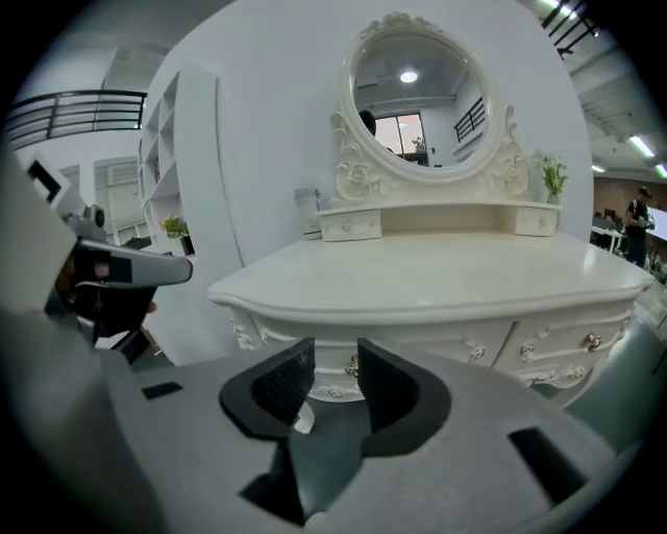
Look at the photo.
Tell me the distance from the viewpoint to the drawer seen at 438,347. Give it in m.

The drawer seen at 438,347 sits about 0.16 m away.

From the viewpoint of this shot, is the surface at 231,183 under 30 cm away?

no

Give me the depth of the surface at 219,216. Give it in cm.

It's roughly 71 cm from the lens.

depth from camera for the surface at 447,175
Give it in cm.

I'd say 38 cm.

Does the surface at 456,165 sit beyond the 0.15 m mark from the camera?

yes

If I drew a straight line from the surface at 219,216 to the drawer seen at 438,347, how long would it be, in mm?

About 991 mm apart.

